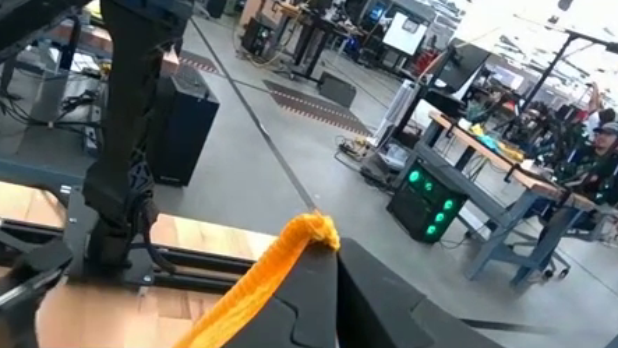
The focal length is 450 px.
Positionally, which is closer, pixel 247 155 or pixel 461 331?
pixel 461 331

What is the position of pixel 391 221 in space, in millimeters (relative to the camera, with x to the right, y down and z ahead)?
(659, 387, 3667)

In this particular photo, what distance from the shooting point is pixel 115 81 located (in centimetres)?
44.8

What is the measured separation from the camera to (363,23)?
19.308ft

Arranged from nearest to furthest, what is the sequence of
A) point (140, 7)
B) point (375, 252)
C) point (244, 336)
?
point (244, 336) → point (140, 7) → point (375, 252)

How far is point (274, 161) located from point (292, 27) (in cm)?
310.8

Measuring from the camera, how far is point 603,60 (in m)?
3.75

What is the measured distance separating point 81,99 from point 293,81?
397.5cm

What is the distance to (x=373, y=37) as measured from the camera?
5.86 metres

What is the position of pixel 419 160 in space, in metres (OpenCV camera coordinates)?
(0.923, -0.114, 3.856)

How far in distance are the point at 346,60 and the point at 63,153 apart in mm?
4871

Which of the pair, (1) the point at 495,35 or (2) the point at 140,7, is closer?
(2) the point at 140,7

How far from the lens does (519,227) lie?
3.90m

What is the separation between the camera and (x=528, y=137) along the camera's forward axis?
3694mm

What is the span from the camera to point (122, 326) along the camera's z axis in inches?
21.19

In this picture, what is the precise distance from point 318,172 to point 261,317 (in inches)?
149.51

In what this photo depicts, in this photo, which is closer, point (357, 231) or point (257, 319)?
point (257, 319)

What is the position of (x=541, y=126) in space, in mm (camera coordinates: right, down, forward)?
(1849, -374, 3690)

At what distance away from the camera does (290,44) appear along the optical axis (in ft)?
20.36

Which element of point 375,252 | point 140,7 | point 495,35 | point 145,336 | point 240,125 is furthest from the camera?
point 495,35

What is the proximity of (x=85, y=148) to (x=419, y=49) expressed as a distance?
4.45m

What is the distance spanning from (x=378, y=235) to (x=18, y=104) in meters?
2.44

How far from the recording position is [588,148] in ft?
11.57
